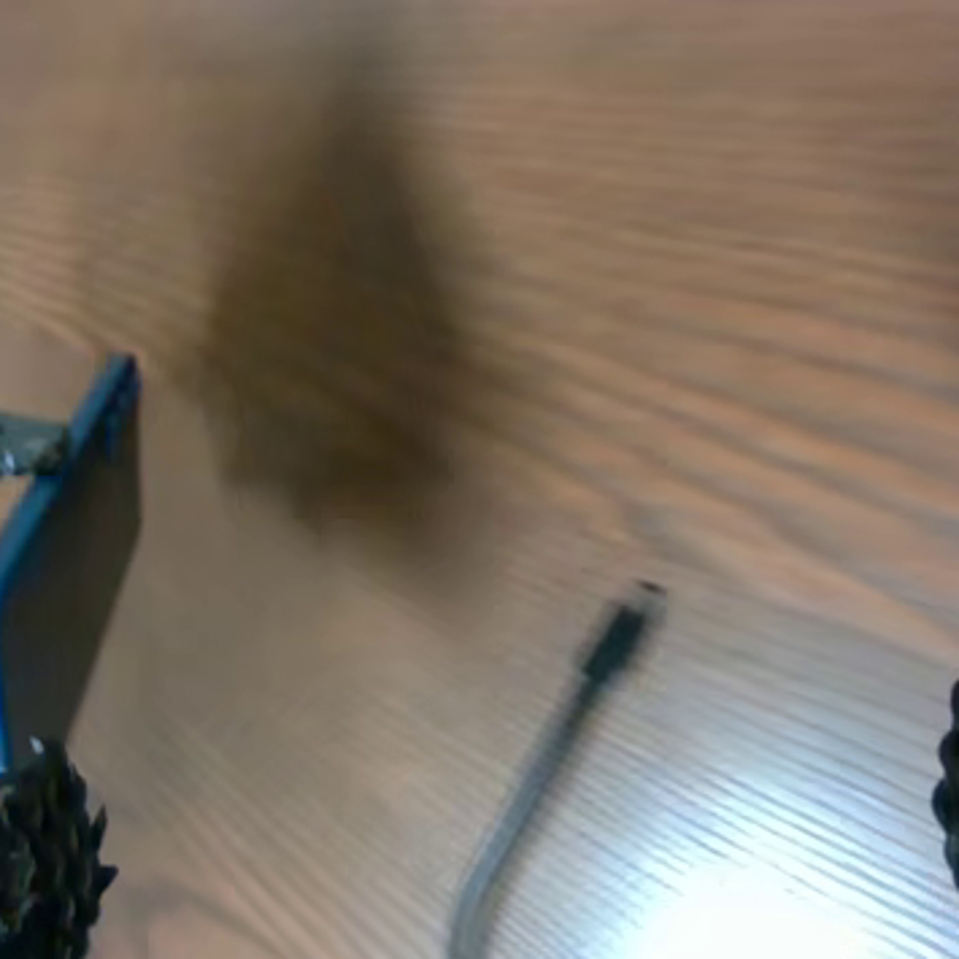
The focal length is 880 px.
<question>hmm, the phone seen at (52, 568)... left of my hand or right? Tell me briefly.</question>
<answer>left</answer>
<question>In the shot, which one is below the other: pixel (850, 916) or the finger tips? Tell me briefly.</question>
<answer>In the shot, pixel (850, 916) is below the finger tips.</answer>
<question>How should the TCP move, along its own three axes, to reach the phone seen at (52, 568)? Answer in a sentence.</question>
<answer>Move the gripper 11.2 cm left, 4.2 cm down and 12.2 cm forward.</answer>
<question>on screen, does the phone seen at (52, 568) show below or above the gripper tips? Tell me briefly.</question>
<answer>The phone seen at (52, 568) appears above the gripper tips in the picture.</answer>
